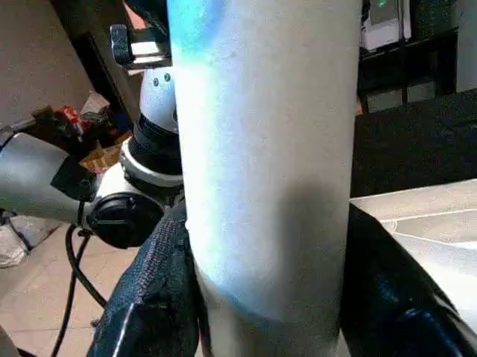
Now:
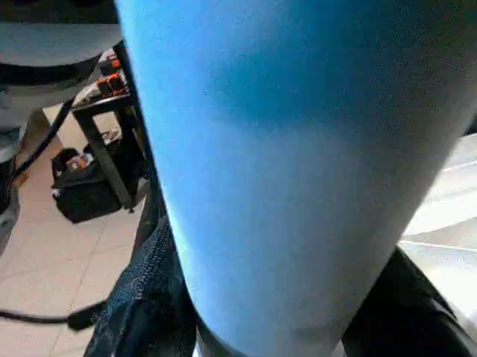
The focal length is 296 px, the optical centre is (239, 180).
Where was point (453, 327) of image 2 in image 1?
on the gripper
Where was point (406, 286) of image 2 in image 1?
on the gripper
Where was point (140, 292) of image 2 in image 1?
on the gripper
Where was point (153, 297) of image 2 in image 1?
on the gripper
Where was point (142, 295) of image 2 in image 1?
on the gripper
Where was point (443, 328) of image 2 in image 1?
on the gripper
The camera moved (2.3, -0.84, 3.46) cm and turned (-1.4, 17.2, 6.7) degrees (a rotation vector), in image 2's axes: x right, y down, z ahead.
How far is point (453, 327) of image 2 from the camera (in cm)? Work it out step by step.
Same point in image 1: it moves with the camera, so can't triangulate
Estimated depth ≈ 5.8 cm
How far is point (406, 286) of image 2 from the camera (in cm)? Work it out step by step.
Same point in image 1: it moves with the camera, so can't triangulate
Estimated depth ≈ 6.6 cm
